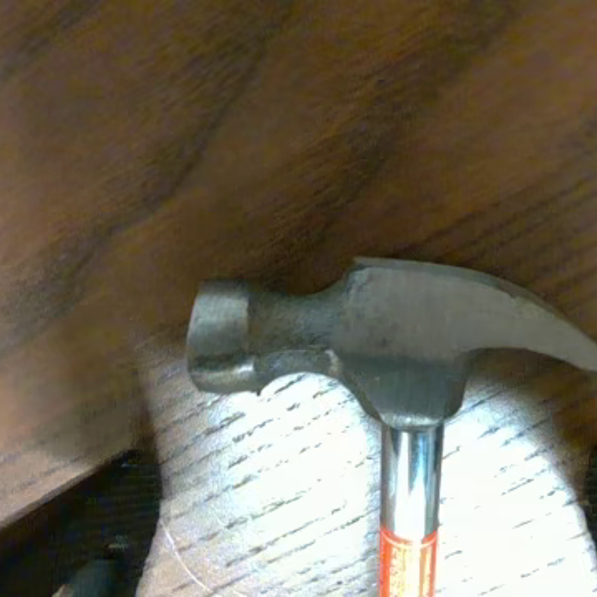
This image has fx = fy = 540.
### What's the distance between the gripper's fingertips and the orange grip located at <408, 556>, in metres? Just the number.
0.013

